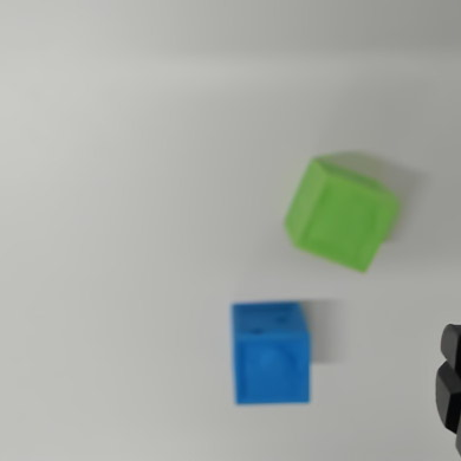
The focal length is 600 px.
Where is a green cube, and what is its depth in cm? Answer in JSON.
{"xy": [341, 213], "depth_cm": 40.5}
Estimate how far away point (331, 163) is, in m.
0.448
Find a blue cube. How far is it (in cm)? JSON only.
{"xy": [271, 352], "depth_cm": 42.7}
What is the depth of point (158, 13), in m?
0.424
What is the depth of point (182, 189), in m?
0.451
